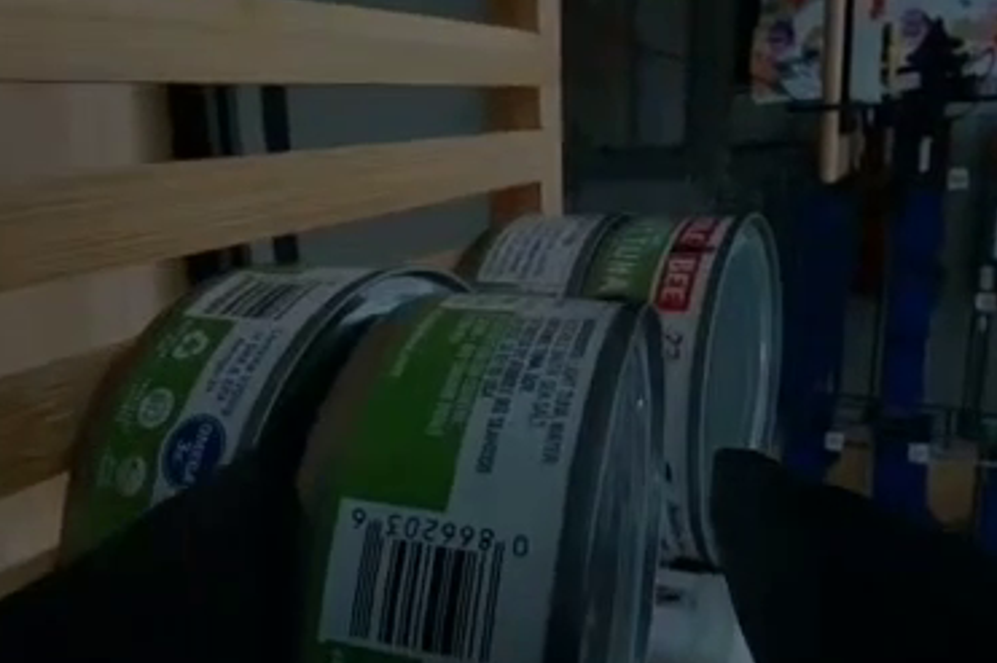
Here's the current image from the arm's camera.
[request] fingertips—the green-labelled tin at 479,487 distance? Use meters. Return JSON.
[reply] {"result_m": 0.017}
